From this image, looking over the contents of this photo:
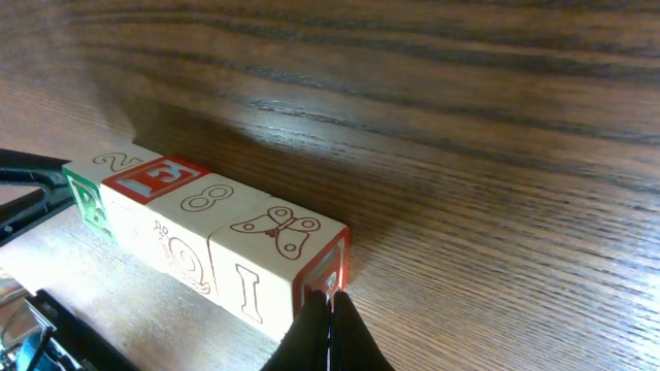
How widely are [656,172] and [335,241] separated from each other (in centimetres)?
7.3

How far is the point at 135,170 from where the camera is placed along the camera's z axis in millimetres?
131

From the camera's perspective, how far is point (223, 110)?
119 mm

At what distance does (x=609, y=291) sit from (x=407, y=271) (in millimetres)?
47

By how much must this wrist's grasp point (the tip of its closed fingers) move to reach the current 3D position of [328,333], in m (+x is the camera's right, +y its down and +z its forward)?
(0.001, -0.001, -0.018)

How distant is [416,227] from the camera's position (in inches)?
3.67

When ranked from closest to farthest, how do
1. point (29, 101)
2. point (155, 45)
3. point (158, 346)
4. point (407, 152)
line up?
point (407, 152)
point (155, 45)
point (29, 101)
point (158, 346)

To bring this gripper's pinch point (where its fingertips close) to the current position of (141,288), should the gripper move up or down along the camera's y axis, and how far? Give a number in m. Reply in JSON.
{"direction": "down", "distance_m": 0.039}

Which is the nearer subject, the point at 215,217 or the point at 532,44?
the point at 532,44

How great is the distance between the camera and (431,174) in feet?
0.280

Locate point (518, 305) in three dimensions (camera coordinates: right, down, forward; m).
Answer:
(0.050, 0.031, 0.086)

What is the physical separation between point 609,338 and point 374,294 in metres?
0.061

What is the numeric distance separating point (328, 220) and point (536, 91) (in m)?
0.065

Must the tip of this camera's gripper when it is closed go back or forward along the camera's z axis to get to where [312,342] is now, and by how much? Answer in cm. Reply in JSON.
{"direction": "back", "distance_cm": 3.0}

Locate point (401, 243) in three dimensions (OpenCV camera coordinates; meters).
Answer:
(0.022, 0.017, 0.098)

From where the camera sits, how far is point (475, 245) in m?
0.086

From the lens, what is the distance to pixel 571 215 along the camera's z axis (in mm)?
72

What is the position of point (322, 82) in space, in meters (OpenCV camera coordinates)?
(-0.001, -0.028, 0.093)

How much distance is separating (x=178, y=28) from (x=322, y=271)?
96 millimetres

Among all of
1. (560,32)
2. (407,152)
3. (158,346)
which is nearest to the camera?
(560,32)

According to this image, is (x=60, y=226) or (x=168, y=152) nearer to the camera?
(x=168, y=152)

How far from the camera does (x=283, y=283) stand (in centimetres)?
8.4

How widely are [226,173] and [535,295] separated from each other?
10.9cm

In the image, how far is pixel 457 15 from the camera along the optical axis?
0.227ft

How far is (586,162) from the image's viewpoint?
6.7 centimetres

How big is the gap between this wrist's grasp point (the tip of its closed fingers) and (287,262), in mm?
19
